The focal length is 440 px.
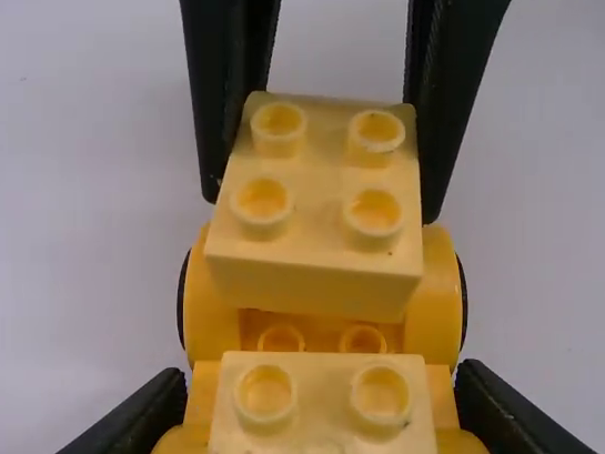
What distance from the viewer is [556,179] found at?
0.498ft

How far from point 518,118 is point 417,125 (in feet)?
0.388

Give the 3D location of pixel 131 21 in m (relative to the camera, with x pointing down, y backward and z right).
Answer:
(-0.103, -0.220, -0.086)

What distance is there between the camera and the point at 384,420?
6.0cm

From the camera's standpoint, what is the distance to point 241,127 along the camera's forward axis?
3.13 inches

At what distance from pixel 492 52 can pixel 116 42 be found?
0.180 m

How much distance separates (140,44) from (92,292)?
13.5 cm

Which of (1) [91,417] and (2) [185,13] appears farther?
(1) [91,417]

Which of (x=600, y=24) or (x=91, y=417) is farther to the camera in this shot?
(x=600, y=24)

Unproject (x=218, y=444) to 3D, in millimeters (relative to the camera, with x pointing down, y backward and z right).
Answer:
(31, -61, -12)

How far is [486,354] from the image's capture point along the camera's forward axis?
0.111 m

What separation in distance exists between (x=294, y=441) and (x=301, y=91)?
0.494 feet

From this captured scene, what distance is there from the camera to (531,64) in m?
0.200

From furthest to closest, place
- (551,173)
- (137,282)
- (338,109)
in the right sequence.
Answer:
(551,173) → (137,282) → (338,109)

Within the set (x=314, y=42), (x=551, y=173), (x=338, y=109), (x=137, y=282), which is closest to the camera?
(x=338, y=109)

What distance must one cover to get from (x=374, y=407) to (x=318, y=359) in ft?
0.036

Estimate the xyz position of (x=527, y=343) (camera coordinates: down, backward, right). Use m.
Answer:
(0.031, -0.113, 0.060)

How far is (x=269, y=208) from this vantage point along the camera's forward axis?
72 mm

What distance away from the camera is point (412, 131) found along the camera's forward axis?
0.080 meters

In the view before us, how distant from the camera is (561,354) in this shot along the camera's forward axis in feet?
0.363

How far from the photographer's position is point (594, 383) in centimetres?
10.6

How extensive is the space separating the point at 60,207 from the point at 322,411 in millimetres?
118

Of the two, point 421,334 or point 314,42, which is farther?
point 314,42
